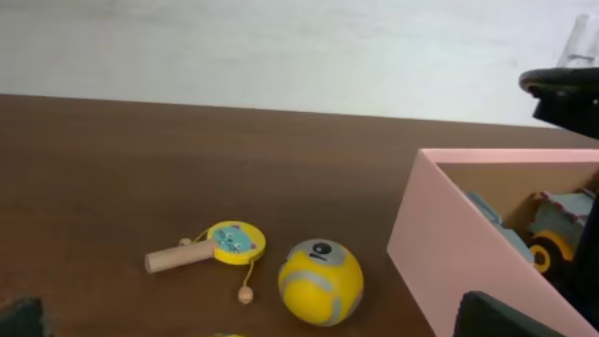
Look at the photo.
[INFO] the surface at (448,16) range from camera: 594 mm
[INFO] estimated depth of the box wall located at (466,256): 286 mm
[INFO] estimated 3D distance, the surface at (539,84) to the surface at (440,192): 107 mm
